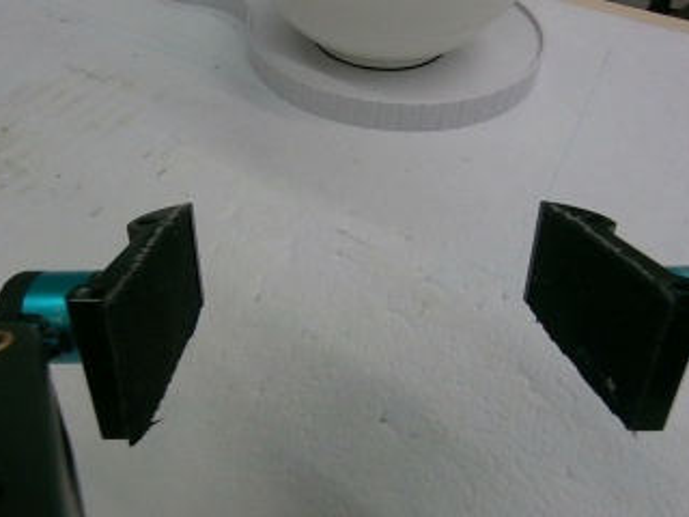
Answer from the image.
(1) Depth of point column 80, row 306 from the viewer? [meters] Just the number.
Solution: 0.067
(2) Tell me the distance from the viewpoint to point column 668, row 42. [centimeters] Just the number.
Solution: 29.7
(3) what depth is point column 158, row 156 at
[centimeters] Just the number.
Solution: 20.6
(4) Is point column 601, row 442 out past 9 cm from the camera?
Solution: yes
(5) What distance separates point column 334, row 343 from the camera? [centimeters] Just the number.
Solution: 15.2
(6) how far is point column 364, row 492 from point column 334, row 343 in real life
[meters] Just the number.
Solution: 0.045
